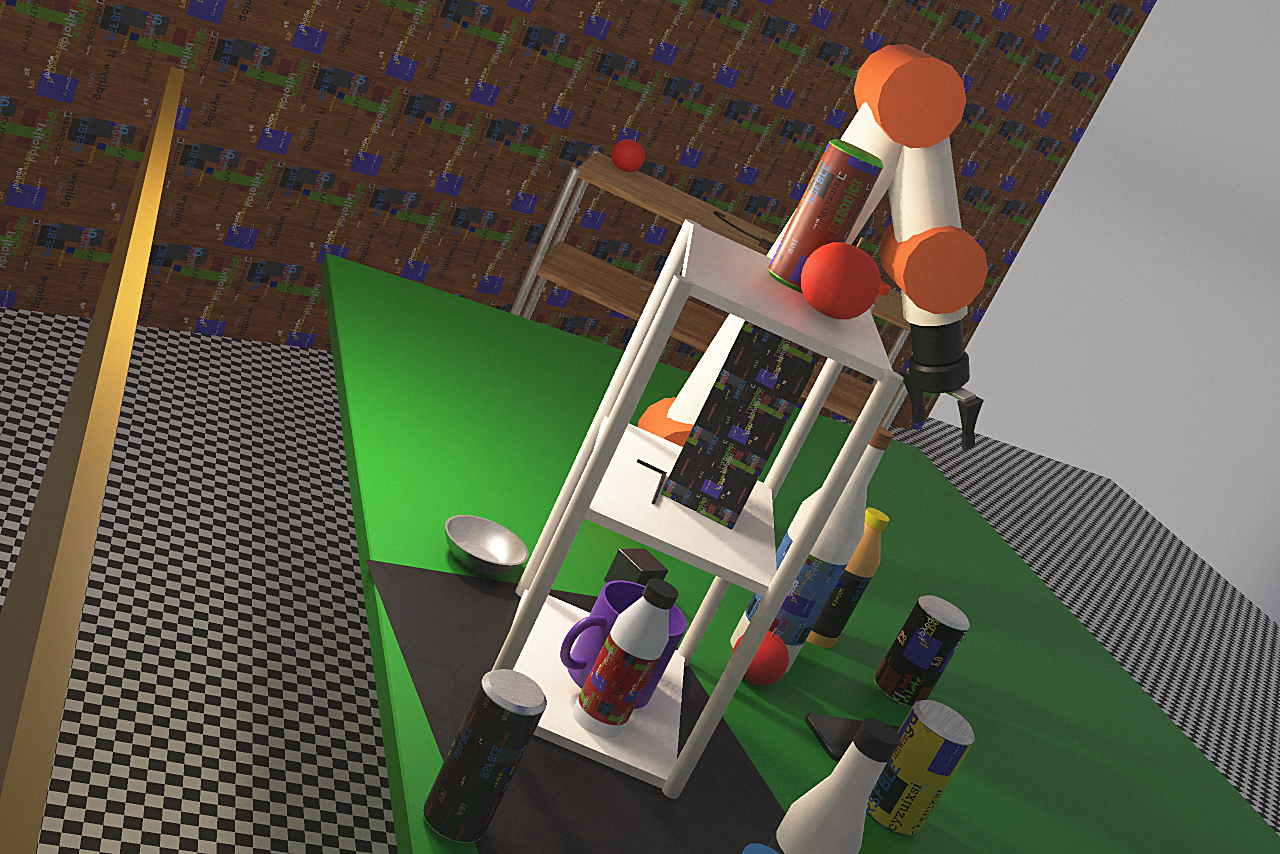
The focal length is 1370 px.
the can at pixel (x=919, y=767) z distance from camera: 4.3 feet
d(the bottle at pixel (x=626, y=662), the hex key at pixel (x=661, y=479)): 0.6 feet
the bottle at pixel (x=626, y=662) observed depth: 4.0 feet
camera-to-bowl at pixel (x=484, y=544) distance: 4.9 feet
